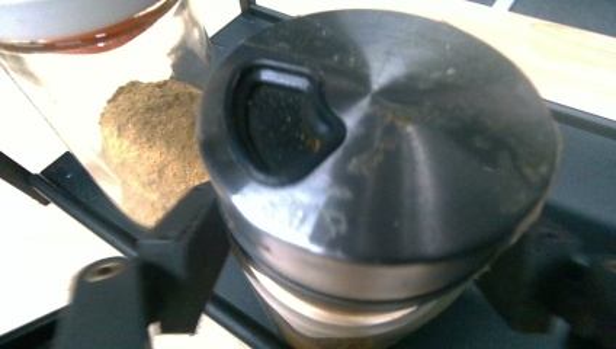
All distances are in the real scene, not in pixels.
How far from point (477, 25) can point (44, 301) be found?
36.4 cm

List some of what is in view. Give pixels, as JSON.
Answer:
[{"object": "brushed-steel lid", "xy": [378, 146]}]

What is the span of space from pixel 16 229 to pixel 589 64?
408 mm

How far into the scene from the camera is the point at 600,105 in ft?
0.729

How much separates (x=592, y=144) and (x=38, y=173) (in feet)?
1.138

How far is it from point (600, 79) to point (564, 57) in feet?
0.101

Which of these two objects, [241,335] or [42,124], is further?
[42,124]

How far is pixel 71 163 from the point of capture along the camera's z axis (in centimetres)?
19.7

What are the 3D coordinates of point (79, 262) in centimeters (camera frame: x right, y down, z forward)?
(-11.9, 4.6, 16.3)

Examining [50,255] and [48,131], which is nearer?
[50,255]

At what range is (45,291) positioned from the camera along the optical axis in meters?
0.155

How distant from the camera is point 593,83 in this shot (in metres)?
0.236

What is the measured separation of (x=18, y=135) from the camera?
213mm

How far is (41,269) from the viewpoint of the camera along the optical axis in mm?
162

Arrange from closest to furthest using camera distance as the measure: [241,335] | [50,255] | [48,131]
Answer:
[241,335], [50,255], [48,131]

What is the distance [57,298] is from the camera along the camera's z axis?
0.499 ft

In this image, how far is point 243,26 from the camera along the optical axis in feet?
0.911

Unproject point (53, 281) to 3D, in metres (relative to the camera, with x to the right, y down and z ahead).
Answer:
(-0.128, 0.054, 0.158)
